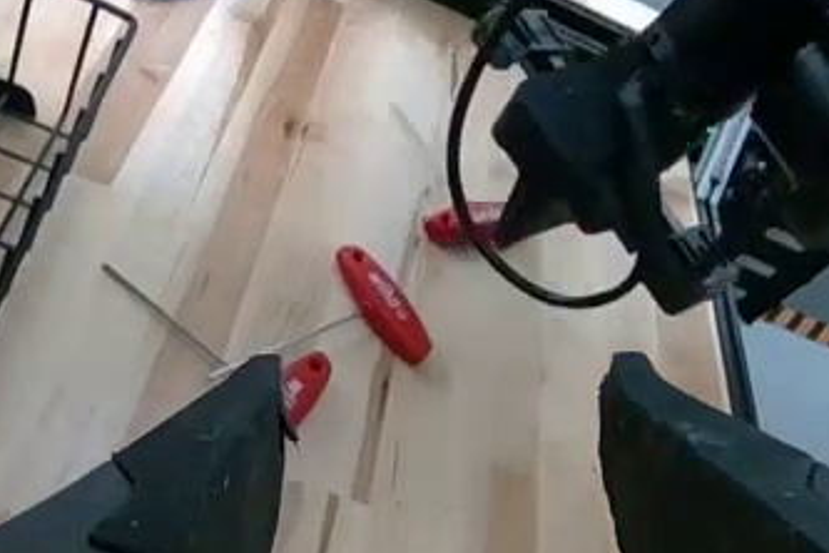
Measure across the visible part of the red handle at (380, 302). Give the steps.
Physical size ≈ 7.7 cm
Edges: (339, 250), (424, 357)
Apparent size = √((424 − 339)² + (357 − 250)²) = 137 px
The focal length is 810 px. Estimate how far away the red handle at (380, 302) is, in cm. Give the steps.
Distance = focal length × physical size / apparent size = 810 × 7.7 / 137 = 45.5 cm
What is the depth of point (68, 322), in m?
0.38
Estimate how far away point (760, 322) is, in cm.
195.6
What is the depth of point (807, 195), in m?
0.31
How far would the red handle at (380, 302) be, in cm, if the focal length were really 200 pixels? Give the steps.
Distance = focal length × physical size / apparent size = 200 × 7.7 / 137 = 11.2 cm
